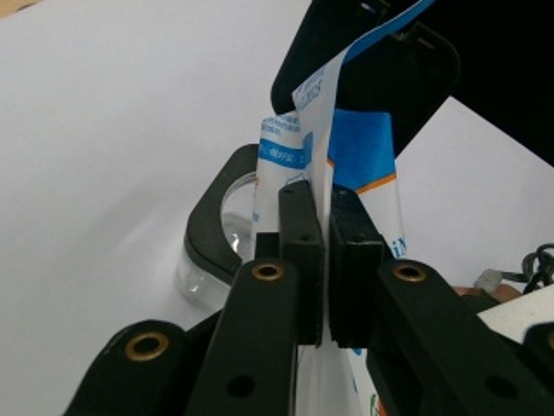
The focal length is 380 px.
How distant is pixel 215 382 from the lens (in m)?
0.051

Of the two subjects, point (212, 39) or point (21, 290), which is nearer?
point (21, 290)

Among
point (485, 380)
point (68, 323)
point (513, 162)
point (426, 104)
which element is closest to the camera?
point (485, 380)

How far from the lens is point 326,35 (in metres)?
0.168

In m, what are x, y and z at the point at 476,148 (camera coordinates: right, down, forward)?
(0.210, -0.063, 0.392)

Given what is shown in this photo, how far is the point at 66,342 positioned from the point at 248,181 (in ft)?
0.433

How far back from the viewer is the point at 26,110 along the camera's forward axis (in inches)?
10.20

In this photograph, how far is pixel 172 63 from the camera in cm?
32.0

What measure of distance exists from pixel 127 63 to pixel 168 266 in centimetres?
17.8

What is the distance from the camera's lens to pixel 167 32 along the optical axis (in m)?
0.336

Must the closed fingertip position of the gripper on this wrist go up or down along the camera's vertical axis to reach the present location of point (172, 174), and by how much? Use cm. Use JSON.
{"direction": "up", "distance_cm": 3.1}

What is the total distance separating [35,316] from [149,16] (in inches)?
10.66

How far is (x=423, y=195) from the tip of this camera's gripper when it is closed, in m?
0.256

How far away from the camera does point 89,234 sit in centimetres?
23.2

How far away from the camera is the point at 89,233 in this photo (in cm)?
23.2

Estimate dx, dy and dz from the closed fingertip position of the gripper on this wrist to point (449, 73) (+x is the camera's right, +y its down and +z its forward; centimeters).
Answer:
(6.3, -6.4, 4.7)

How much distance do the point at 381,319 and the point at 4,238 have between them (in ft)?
0.748

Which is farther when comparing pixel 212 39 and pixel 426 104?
pixel 212 39

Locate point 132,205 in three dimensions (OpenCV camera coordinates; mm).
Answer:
(-96, -2, 250)

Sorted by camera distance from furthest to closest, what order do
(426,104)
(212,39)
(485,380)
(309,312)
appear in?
1. (212,39)
2. (426,104)
3. (309,312)
4. (485,380)

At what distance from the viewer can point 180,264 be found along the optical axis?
0.236 meters

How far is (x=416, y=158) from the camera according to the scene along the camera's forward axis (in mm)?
356

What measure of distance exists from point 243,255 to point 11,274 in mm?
139

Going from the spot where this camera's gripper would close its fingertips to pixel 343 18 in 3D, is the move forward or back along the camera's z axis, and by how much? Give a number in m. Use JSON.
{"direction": "forward", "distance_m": 0.049}

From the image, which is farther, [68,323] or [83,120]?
[83,120]

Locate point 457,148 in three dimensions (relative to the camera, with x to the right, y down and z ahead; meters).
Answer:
(0.185, -0.061, 0.382)

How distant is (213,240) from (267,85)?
0.708 feet
